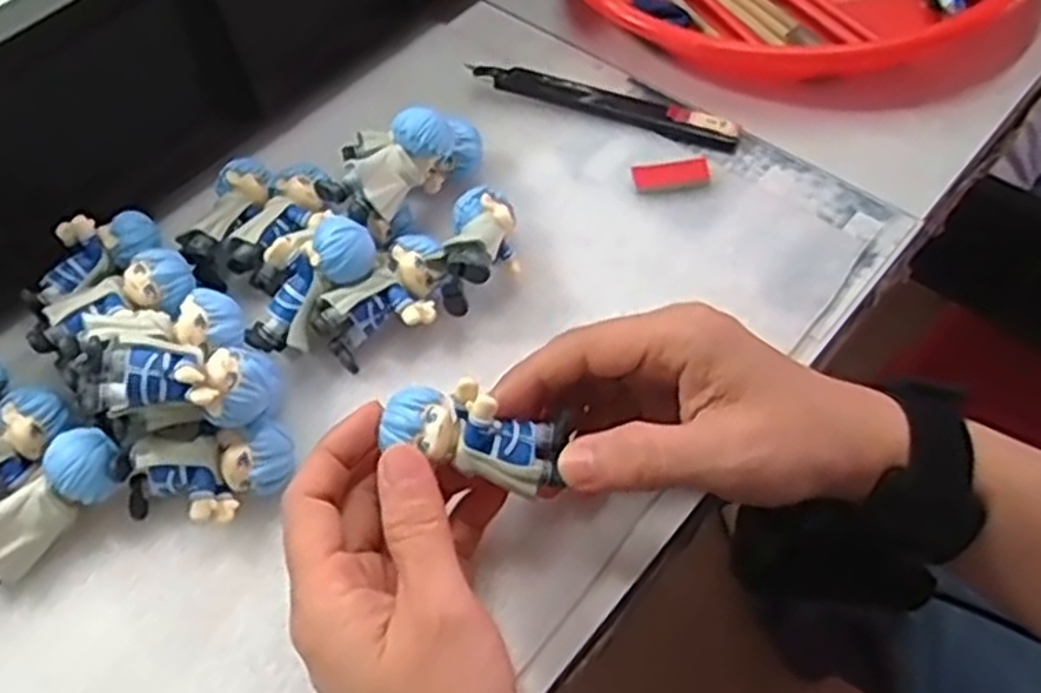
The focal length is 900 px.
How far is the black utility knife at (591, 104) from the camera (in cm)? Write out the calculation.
Edge pixels: (473, 65), (740, 143)
True size across the view ≈ 13.7 cm
Size in the image = √((740 − 473)² + (143 − 65)²) = 278 px
Depth = focal length × true size ÷ size in the image = 900 × 13.7 ÷ 278 = 44.4 cm
